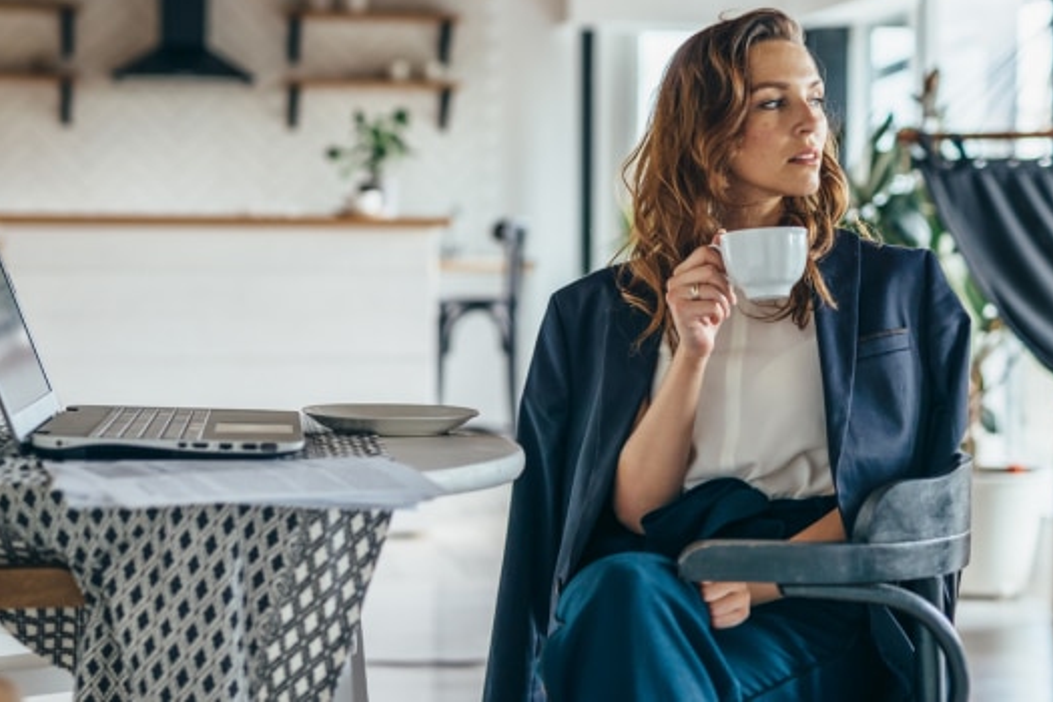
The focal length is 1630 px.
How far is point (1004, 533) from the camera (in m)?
4.430
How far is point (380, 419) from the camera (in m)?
1.854
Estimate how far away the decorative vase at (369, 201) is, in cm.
636.7
